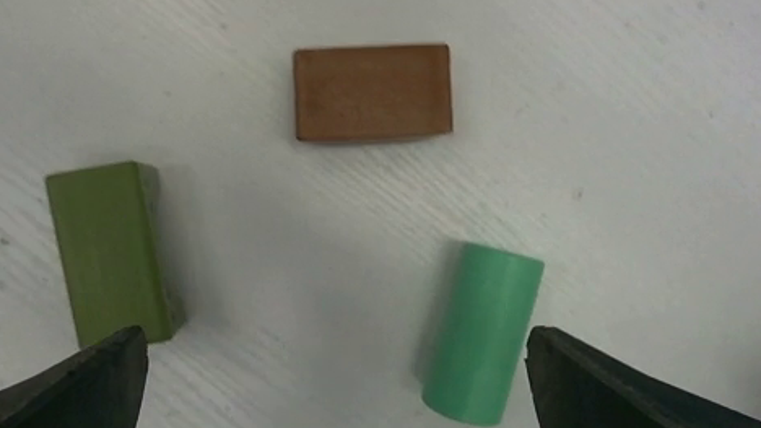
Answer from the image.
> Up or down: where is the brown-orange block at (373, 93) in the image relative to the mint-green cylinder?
up
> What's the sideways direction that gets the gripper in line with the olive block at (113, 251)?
left
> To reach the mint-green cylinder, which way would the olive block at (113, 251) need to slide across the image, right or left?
right
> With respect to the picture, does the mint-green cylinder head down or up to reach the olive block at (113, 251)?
up
